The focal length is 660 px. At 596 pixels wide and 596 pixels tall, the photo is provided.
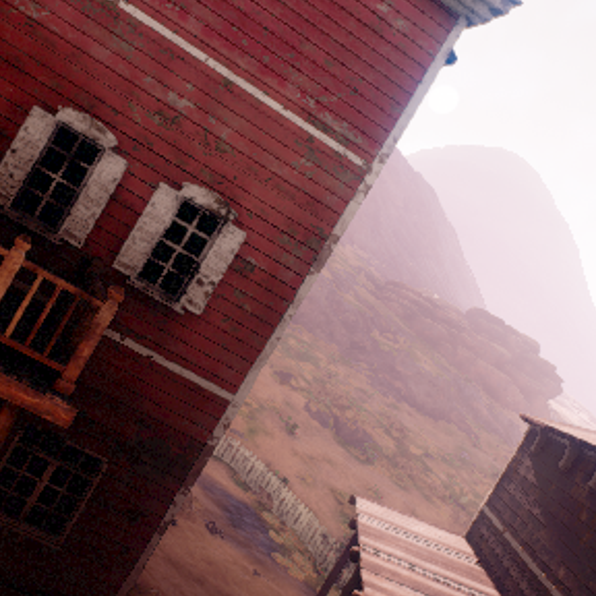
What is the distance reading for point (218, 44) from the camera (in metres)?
8.96

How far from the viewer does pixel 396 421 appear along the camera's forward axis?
41.9 metres

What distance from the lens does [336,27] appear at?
9568mm

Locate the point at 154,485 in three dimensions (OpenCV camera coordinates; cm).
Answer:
(-221, 281, 995)

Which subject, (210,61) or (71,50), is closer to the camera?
(71,50)

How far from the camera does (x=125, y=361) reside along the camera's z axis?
938 centimetres

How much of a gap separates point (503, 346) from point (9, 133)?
5890 centimetres

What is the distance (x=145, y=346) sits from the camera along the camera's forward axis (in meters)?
9.45

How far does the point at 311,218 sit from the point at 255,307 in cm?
156

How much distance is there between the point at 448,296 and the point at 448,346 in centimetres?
2308

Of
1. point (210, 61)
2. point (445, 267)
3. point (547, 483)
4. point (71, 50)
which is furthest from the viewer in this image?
point (445, 267)

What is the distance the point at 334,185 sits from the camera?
10.0 m

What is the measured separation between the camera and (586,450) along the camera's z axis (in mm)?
12356

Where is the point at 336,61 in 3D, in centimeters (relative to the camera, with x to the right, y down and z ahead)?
(49, -344, 968)

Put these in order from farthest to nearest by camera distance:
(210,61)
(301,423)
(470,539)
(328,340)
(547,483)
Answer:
1. (328,340)
2. (301,423)
3. (470,539)
4. (547,483)
5. (210,61)

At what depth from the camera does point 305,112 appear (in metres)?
9.66

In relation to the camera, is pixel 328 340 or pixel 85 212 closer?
pixel 85 212

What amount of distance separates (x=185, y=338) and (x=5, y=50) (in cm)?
470

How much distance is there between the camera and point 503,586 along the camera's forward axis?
487 inches

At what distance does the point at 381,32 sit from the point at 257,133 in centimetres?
236

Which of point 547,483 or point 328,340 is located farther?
point 328,340

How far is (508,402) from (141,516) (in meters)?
50.2

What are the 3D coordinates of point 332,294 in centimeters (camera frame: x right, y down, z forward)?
(218, -39, 5233)
